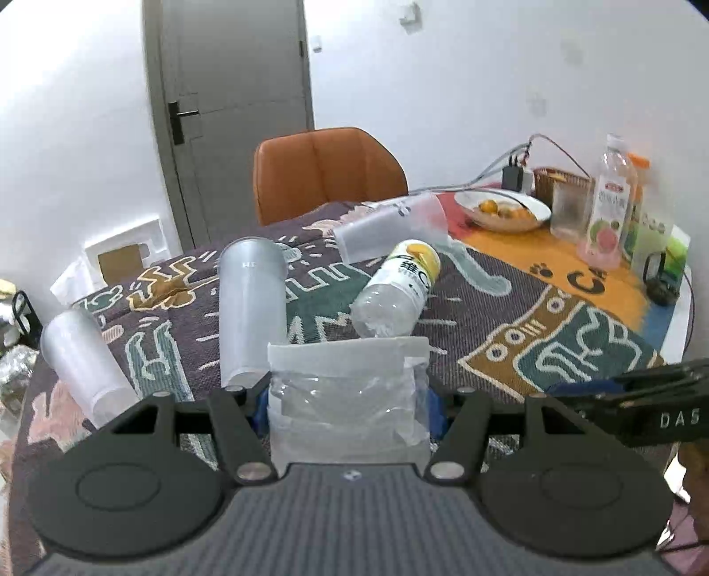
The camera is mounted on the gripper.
Range to the point at 454,103 in cm? Answer in JSON.
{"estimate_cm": 93.5}

Need the farther of the point at 247,268 and the point at 290,484 from the camera. Answer in JSON.
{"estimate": "point at 247,268"}

Tell me the distance between the point at 205,37 and the point at 113,338. (Unit: cm) Answer in JSON.
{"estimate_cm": 164.2}

Does the point at 168,50 or the point at 113,338 sit farther from the camera? Answer in JSON.
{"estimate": "point at 168,50"}

Distance of the point at 199,32 from the lens in cm? Answer in JSON.
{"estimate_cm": 112.6}

Please tell me the depth of the point at 205,37 as seen from the camera. (Unit: cm) Answer in JSON.
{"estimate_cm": 115.8}

Distance from the point at 247,268 to the point at 454,103 in cm? Answer in JSON.
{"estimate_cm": 98.2}

